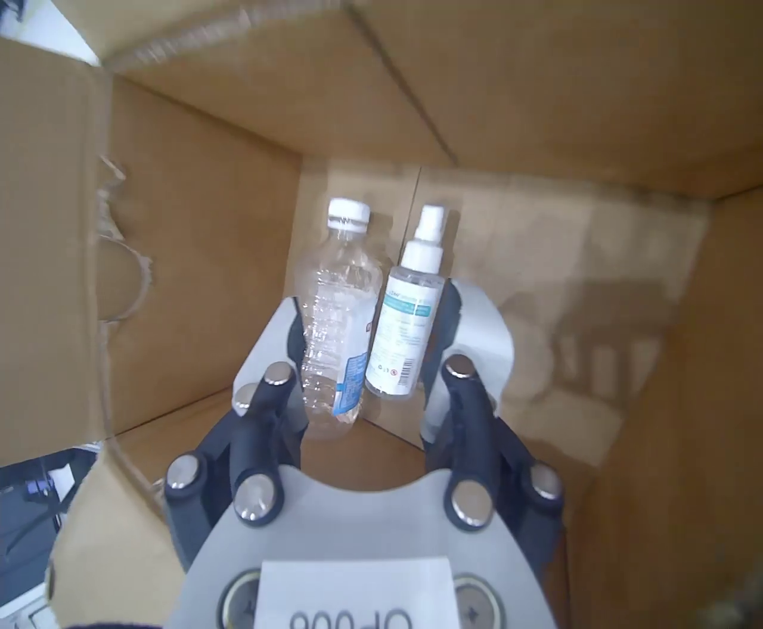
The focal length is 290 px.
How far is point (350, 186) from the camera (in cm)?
23.2
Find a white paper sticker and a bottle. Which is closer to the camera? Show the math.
White paper sticker: at (401, 592), depth: about 4.5 cm
Bottle: at (414, 285), depth: about 18.6 cm
Depths: 4.5 < 18.6
Answer: white paper sticker
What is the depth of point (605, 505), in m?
0.14
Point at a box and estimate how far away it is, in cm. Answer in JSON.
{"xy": [589, 147], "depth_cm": 11.7}
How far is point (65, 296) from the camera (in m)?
0.15
